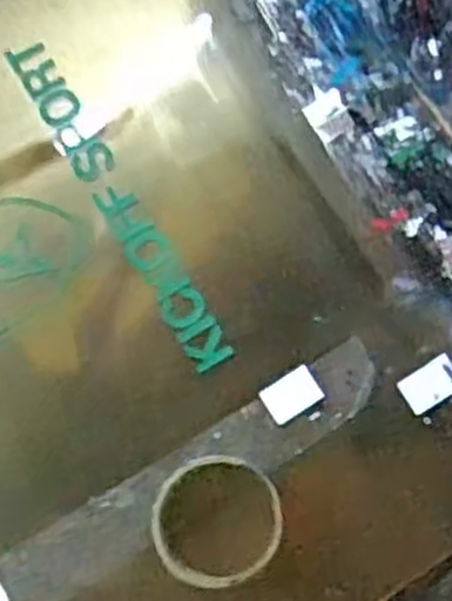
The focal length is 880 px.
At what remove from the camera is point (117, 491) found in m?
0.633

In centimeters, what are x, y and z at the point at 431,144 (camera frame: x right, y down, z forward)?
(15.9, -12.0, 66.9)

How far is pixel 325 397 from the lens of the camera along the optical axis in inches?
24.77

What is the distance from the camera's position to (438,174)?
0.664 m

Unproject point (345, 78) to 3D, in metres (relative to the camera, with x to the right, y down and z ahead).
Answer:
(0.095, -0.175, 0.687)

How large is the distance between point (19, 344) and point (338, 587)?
0.954 ft

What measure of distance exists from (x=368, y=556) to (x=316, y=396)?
11.8cm

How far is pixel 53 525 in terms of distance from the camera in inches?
24.84

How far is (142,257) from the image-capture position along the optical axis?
66.3cm

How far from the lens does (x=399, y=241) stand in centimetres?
65.9

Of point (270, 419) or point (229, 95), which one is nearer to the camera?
point (270, 419)

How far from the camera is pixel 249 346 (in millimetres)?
654

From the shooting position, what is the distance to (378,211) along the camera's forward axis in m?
0.666

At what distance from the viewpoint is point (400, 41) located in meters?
0.683

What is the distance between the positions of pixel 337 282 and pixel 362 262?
24mm

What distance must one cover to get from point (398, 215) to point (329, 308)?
8.9 centimetres

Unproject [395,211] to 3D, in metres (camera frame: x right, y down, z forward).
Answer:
(0.129, -0.068, 0.664)

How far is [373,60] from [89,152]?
0.233 m

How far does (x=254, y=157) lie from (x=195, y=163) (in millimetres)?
46
